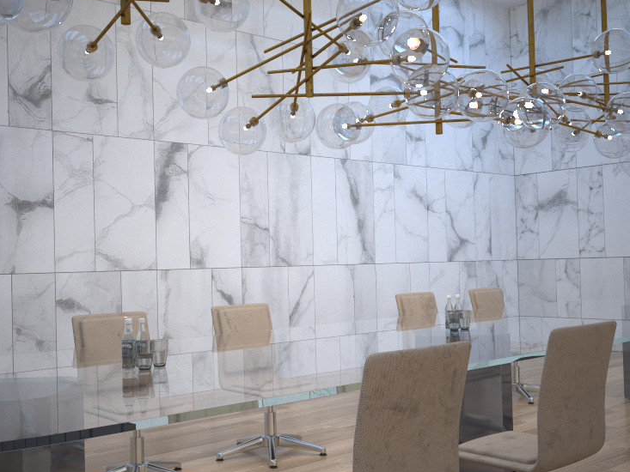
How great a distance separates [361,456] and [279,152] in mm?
6313

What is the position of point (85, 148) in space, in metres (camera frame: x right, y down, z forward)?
(-2.07, -0.79, 6.89)

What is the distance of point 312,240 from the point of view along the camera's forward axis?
340 inches

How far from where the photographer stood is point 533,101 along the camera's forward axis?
4133 millimetres

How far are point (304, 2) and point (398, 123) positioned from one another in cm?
103

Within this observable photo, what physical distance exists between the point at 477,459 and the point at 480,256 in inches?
303

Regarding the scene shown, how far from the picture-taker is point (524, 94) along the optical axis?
4.50 m

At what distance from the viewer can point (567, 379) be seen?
9.87 feet

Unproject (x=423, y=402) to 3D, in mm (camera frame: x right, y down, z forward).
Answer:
(345, 530, 2421)

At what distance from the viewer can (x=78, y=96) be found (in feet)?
22.5

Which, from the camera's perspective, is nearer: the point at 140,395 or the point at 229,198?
the point at 140,395

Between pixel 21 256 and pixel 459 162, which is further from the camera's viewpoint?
pixel 459 162

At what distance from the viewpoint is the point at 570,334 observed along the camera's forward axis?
9.70 feet

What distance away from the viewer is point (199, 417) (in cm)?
227

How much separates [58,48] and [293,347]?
191cm

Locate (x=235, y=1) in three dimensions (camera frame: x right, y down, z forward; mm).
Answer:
(-388, -1154, 3761)

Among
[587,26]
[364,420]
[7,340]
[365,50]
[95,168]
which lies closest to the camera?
[364,420]

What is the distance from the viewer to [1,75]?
643 centimetres

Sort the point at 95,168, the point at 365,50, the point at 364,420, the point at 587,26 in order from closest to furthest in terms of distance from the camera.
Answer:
the point at 364,420 < the point at 365,50 < the point at 95,168 < the point at 587,26

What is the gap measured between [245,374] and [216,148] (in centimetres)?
509

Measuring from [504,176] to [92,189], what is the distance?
21.0ft

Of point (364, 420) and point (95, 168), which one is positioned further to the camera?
point (95, 168)

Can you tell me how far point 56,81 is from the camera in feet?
22.1
